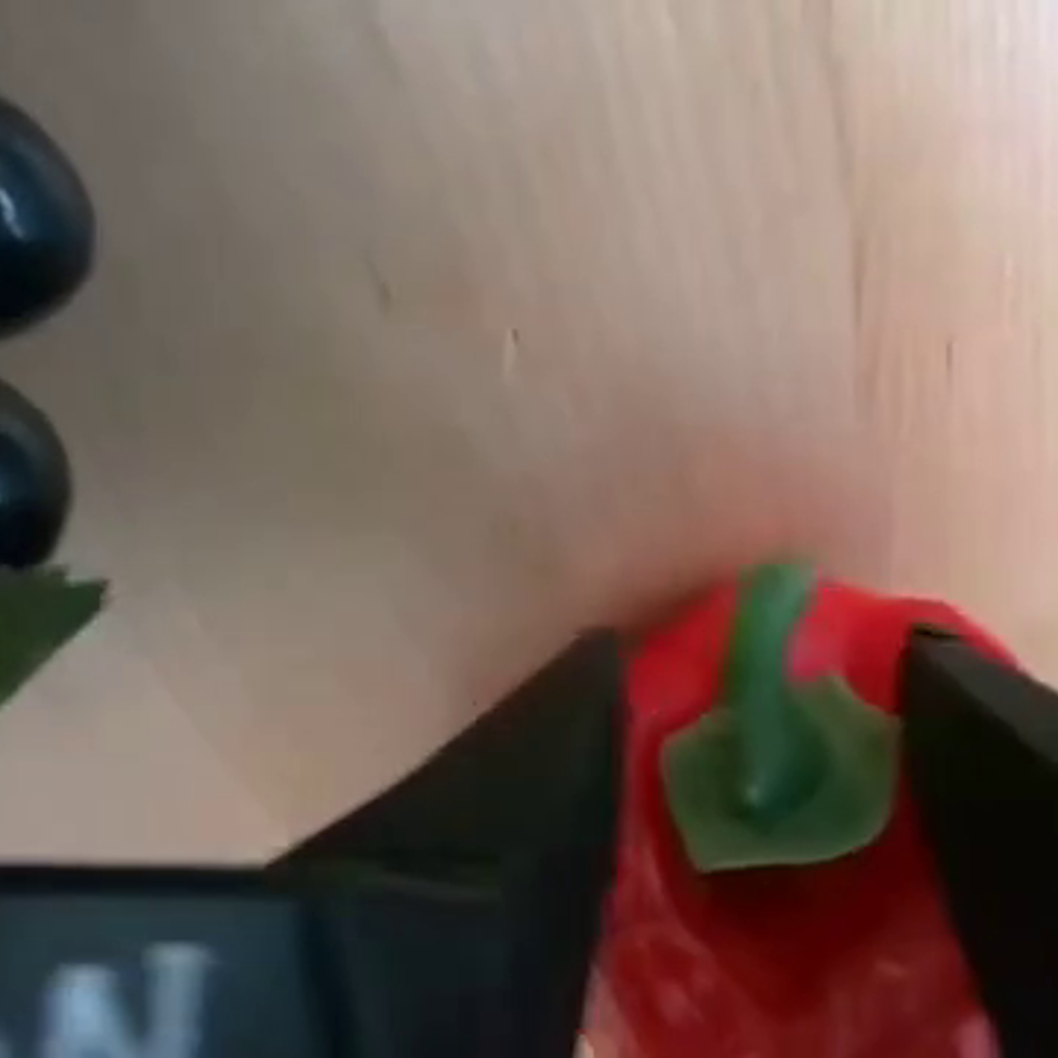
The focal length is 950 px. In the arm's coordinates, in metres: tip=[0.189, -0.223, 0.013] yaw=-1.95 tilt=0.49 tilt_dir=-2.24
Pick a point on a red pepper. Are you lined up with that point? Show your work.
Red pepper: pixel (780, 800)
Going straight down, the gripper lands at: (759, 690)
Offset right in the picture: about -0.006 m (measured in the arm's xy plane; from this camera angle, the point appears right of the landing spot)
Offset up in the picture: about -0.002 m
Picture right, in the arm's axes = (cos(yaw), sin(yaw)) = (cos(-1.95), sin(-1.95)) = (-0.370, -0.929)
Picture up, in the arm's axes = (-sin(yaw), cos(yaw)) = (0.929, -0.370)
Move = offset right * picture right + offset up * picture up = -0.006 * (-0.370, -0.929) + (-0.002) * (0.929, -0.370) = (0.000, 0.006) m
New position = tip + move = (0.189, -0.223) + (0.000, 0.006) = (0.189, -0.217) m
Distance to move = sqrt(0.000^2 + 0.006^2) = 0.006 m
Lined up (within 0.02 m)? 0.006 < 0.02, so yes
